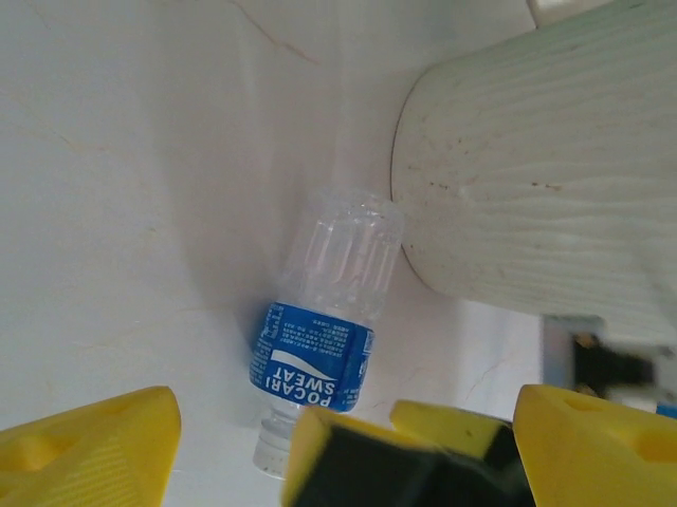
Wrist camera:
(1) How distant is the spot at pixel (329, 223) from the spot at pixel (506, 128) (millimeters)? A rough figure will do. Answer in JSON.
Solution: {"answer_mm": 122}
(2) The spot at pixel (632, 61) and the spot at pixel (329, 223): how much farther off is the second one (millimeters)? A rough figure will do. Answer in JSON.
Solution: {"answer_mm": 77}
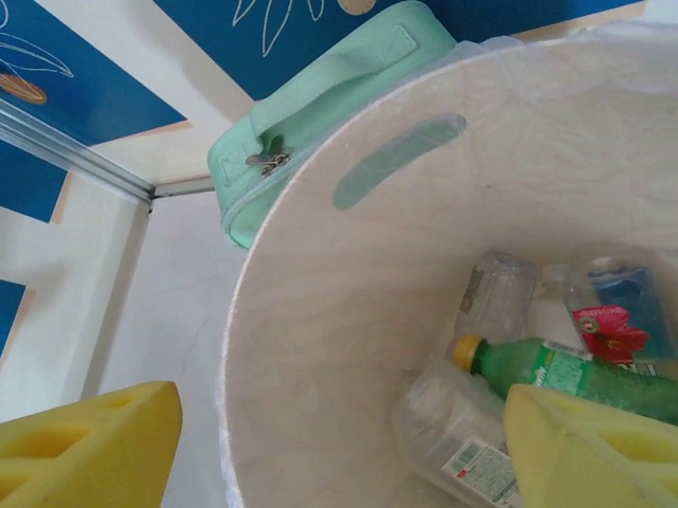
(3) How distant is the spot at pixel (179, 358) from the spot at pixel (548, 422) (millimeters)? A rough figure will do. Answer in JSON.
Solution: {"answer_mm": 633}
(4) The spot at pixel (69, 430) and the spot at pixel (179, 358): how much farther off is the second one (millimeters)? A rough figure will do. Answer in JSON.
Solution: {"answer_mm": 558}
